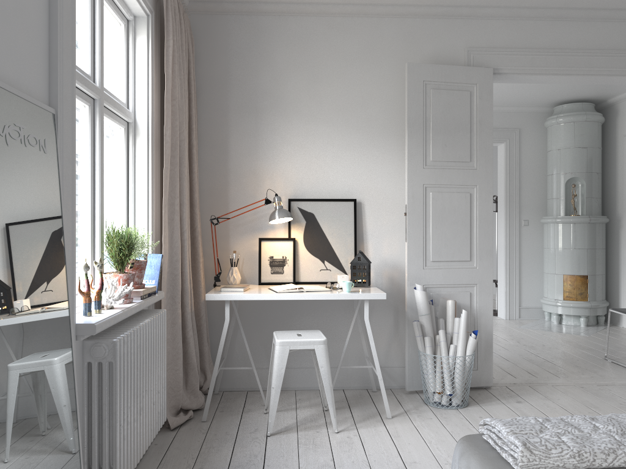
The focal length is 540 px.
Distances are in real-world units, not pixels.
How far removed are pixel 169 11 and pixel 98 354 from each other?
2.00 metres

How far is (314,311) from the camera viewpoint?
3958 mm

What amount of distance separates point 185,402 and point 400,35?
9.66 feet

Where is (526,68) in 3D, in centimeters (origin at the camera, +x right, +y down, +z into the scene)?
(158, -121, 401)

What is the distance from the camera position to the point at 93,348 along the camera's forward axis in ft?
6.74

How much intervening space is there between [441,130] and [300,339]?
6.02ft

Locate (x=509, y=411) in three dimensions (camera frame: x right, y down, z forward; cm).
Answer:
(126, 115, 346)

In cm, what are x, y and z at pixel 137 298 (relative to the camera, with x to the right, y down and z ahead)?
(-85, 32, 262)

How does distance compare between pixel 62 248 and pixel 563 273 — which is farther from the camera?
pixel 563 273

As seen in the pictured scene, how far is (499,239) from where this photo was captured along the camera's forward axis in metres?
7.29

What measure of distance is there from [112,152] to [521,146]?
578 centimetres

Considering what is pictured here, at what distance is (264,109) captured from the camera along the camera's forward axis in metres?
3.94

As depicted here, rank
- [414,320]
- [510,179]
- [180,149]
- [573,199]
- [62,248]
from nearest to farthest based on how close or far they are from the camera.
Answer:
[62,248] → [180,149] → [414,320] → [573,199] → [510,179]

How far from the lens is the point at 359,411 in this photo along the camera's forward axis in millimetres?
3463

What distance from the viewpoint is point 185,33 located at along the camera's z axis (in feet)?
11.7

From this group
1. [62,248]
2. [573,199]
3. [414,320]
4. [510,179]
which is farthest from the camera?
[510,179]

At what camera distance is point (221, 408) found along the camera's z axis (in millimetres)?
3527

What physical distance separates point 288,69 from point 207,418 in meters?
2.46

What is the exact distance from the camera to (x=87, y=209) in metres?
2.40

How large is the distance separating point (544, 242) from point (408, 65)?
160 inches

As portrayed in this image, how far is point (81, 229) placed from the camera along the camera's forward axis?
7.74 ft

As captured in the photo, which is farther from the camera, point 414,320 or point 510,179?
point 510,179

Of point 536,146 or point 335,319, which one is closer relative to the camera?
point 335,319
